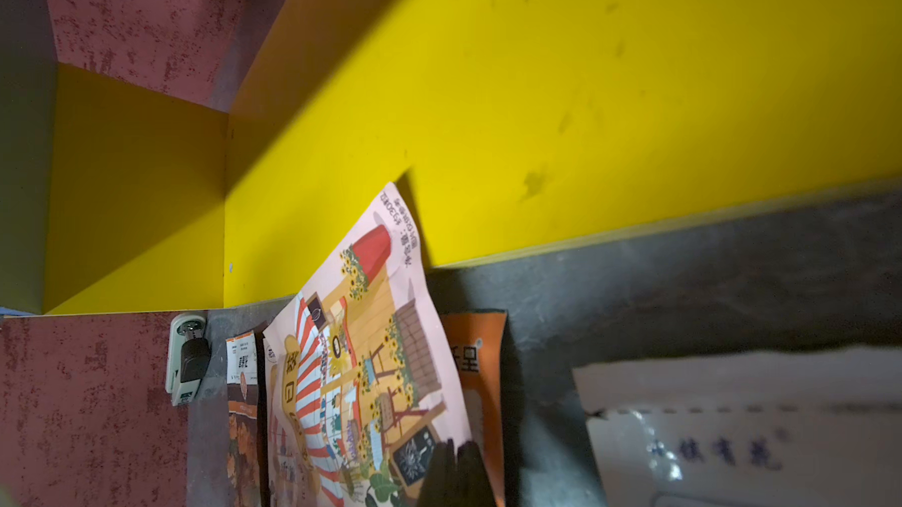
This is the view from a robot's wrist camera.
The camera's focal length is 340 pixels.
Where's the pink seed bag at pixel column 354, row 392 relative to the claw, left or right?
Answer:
left
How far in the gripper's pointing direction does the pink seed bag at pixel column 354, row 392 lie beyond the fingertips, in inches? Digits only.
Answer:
2.0
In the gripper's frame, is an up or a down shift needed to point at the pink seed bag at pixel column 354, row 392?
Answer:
down
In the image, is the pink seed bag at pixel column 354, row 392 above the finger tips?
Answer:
yes
